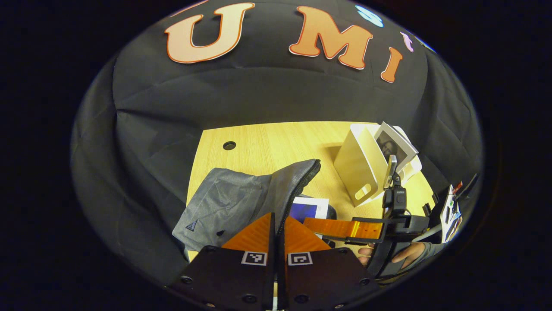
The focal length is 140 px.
What's the depth of the spot at pixel x=199, y=77 in this frame (metres)? Round it.
0.37
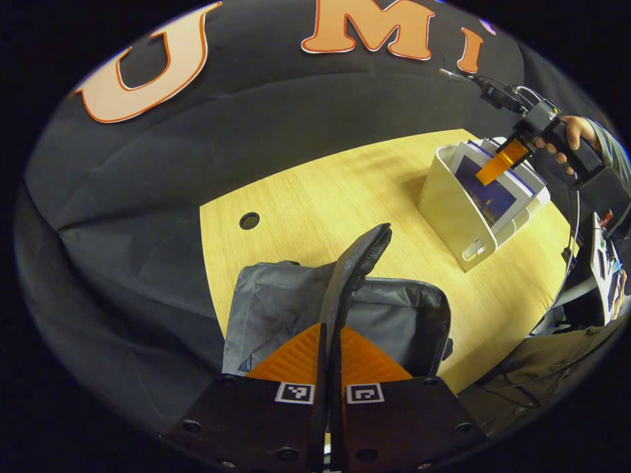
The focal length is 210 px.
What's the depth of the spot at pixel x=422, y=308 in this frame (metres)? Round it.
0.34
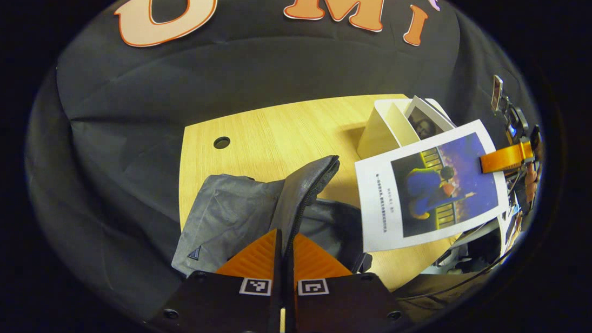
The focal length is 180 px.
What's the depth of the spot at pixel x=191, y=63 in this frame (metres)? Round it.
0.34
